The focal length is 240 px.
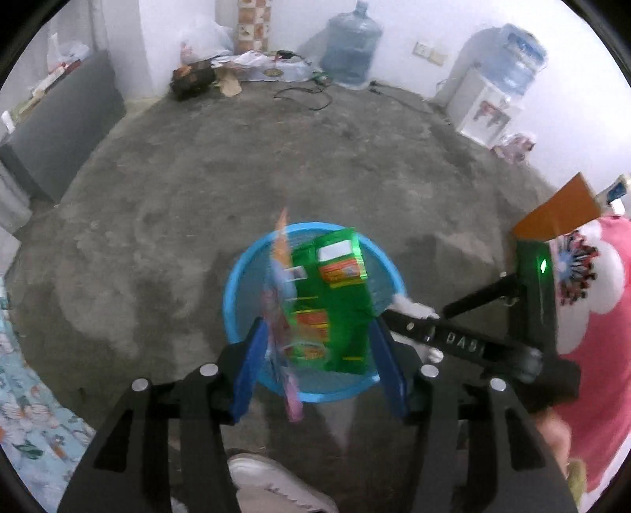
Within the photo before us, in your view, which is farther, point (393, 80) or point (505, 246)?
point (393, 80)

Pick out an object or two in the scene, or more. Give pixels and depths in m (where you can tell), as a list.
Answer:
- blue mesh basket [237, 292]
- white dispenser [489, 107]: 0.750 m
- green packet [335, 300]
- orange-pink wrapper [282, 284]
- water jug [351, 47]

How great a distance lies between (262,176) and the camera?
642 millimetres

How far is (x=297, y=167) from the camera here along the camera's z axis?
0.673m

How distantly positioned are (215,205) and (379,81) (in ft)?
3.704

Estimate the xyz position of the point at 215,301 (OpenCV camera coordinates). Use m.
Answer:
(-0.220, 0.078, 0.503)

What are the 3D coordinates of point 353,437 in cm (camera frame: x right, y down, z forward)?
(8.5, 38.2, 43.9)

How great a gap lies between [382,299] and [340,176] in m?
0.444

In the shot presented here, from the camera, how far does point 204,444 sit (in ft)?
0.157

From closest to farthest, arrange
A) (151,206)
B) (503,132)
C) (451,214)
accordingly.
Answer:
(151,206) → (451,214) → (503,132)

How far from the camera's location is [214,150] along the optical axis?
65.8 cm

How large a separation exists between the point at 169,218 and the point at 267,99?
62.3cm

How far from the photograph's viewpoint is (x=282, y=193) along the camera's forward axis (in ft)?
2.068

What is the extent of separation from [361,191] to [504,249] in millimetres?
597

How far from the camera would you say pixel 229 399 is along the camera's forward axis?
72mm

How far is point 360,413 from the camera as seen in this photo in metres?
0.463

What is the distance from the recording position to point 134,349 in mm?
423

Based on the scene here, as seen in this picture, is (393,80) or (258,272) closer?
(258,272)
